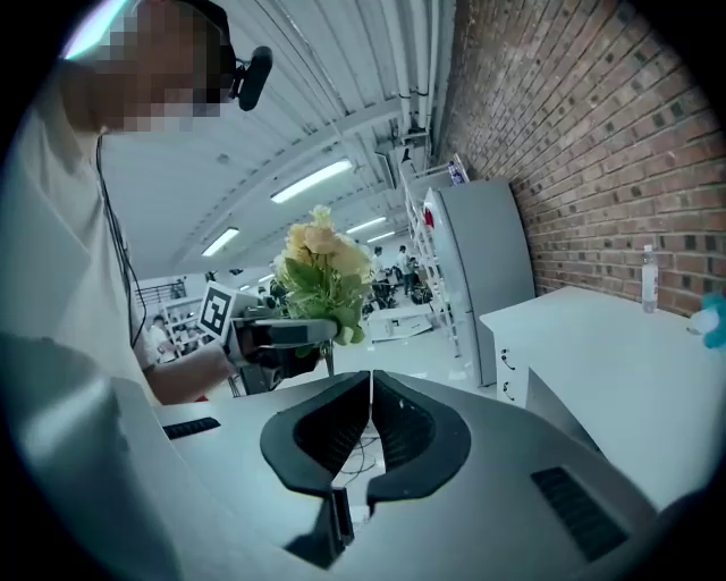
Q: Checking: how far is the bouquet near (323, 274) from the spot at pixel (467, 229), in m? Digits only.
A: 1.06
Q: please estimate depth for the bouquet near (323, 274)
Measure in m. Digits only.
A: 0.19
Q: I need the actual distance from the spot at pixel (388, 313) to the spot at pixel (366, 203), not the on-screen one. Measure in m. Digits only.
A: 2.55
